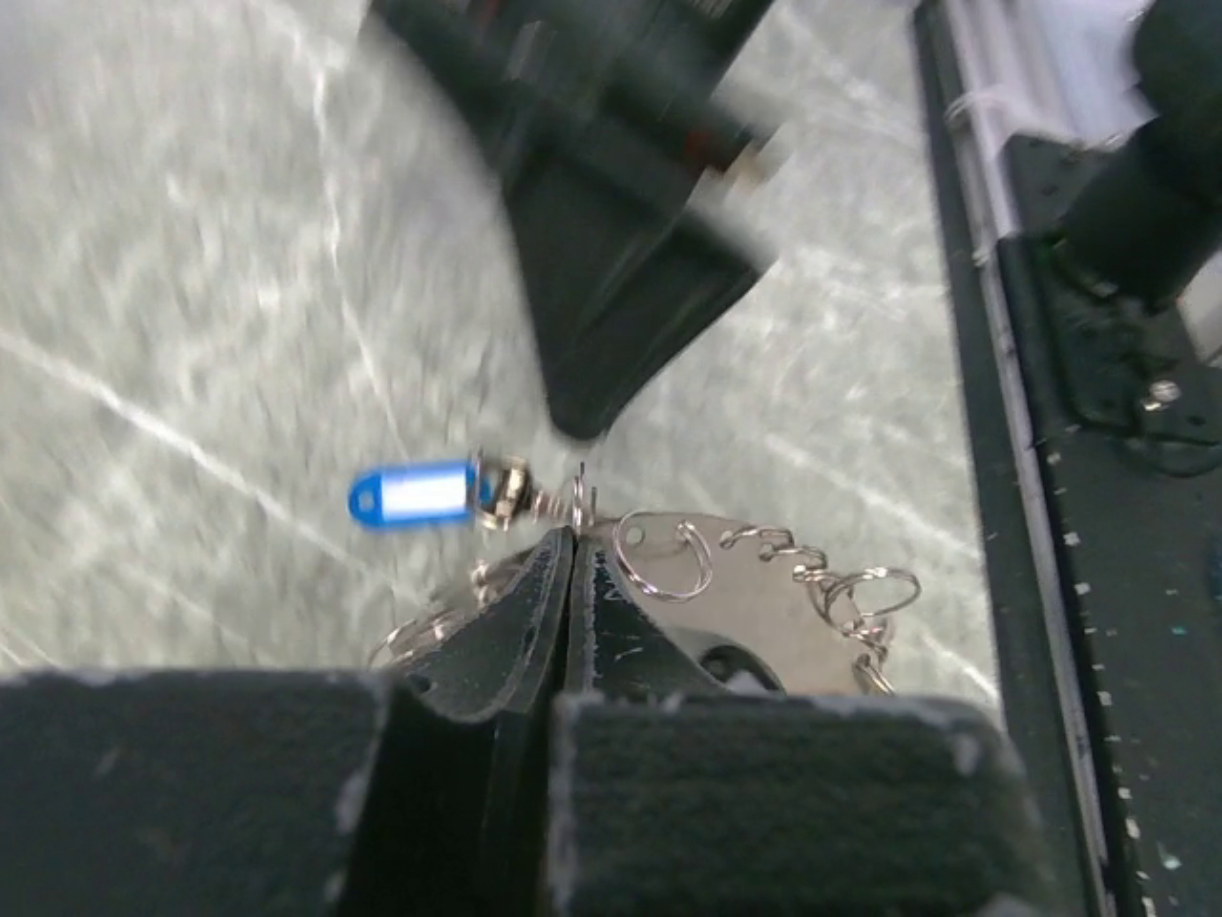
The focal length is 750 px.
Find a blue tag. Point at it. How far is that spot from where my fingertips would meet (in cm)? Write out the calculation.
Where the fingertips would meet: at (578, 552), depth ≈ 14.9 cm
Blue tag: at (409, 495), depth ≈ 26.2 cm
Forward = object depth - fingertip depth = 26.2 - 14.9 = 11.3 cm
Right of the fingertips ≈ -6.4 cm
Down from the fingertips ≈ -0.6 cm
Total distance = √(forward² + right² + down²) = √(11.3² + (-6.4)² + (-0.6)²) = 13.0 cm
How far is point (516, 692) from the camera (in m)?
0.074
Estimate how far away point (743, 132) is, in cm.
17.3
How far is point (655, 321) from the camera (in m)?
0.194
